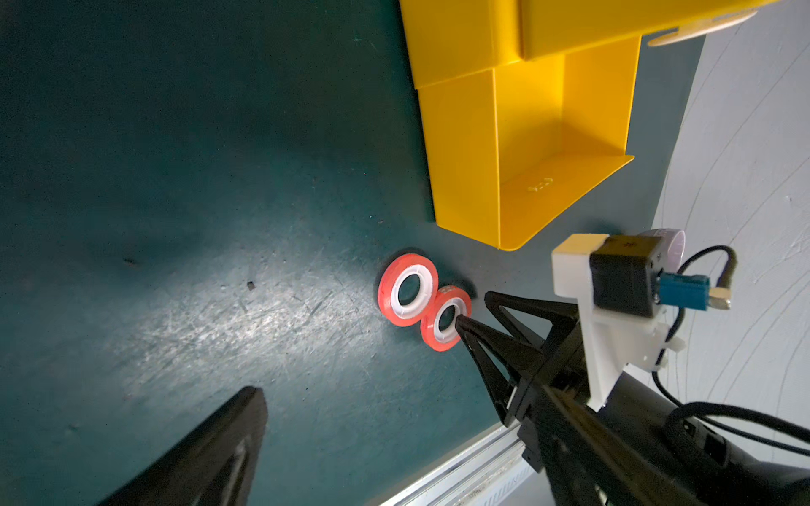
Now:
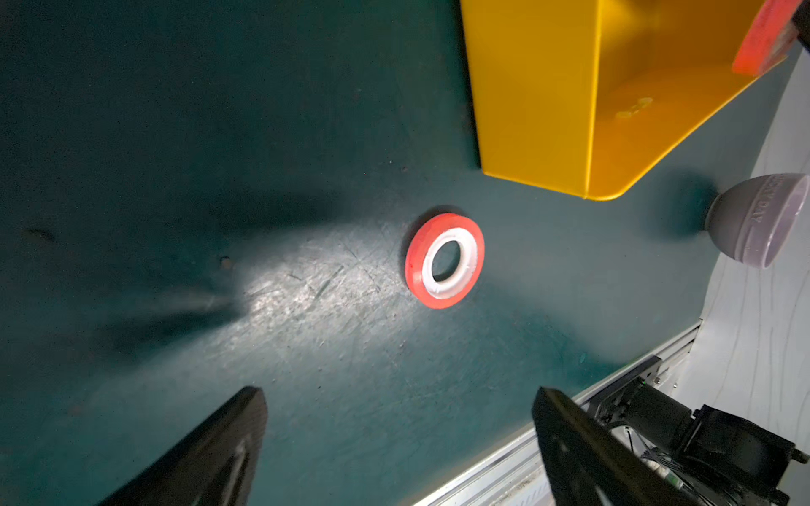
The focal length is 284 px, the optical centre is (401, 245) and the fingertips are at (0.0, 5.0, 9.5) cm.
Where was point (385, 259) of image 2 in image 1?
[363, 287]
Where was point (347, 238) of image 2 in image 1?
[336, 270]
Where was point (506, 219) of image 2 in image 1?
[456, 259]
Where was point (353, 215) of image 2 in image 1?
[342, 254]
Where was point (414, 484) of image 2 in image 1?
[379, 485]
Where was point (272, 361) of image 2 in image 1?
[273, 364]
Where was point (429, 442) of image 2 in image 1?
[392, 445]
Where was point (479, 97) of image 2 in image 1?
[433, 174]
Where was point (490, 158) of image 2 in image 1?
[441, 215]
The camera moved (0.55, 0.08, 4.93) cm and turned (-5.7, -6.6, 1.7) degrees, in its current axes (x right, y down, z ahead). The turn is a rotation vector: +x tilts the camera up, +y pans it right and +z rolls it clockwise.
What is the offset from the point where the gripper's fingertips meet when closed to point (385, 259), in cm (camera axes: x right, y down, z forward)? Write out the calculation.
Match in image 1: (363, 287)
Lens distortion: small
Corrected for the turn = (363, 287) rotated by (5.7, 6.6, -1.7) degrees = (397, 259)
Disparity in x = 397 - 385 = 12 px
Pixels from centre = 397 - 401 = -4 px
Depth = (focal length * move right - pixels from centre * move ahead) / disparity = (284 * 0.55 - (-4) * 4.93) / 12 = (156.2 - (-19.72)) / 12 = 175.92 / 12 = 14.7 cm
Right of the camera = (x - centre x) * depth / focal length = (385 - 401) * 14.7 / 284 = -0.8 cm
Down from the camera = (y - centre y) * depth / focal length = (259 - 245) * 14.7 / 284 = 0.7 cm
Offset = (right, down, depth) - fingertips = (-0.8, 0.7, 14.7) - (0.0, 5.0, 9.5) = (-0.8, -4.3, 5.2) cm
Would the fingertips close on that exact spot? no
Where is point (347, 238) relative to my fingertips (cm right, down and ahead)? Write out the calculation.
Match in image 1: (336, 270)
Lens distortion: small
Corrected for the turn = (336, 270) rotated by (5.7, 6.6, -1.7) degrees = (370, 243)
Disparity in x = 370 - 347 = 23 px
Pixels from centre = 370 - 401 = -31 px
Depth = (focal length * move right - pixels from centre * move ahead) / disparity = (284 * 0.55 - (-31) * 4.93) / 23 = (156.2 - (-152.83)) / 23 = 309.03 / 23 = 13.4 cm
Right of the camera = (x - centre x) * depth / focal length = (347 - 401) * 13.4 / 284 = -2.5 cm
Down from the camera = (y - centre y) * depth / focal length = (238 - 245) * 13.4 / 284 = -0.3 cm
Offset = (right, down, depth) - fingertips = (-2.5, -0.3, 13.4) - (0.0, 5.0, 9.5) = (-2.5, -5.3, 3.9) cm
Would the fingertips close on that exact spot? no
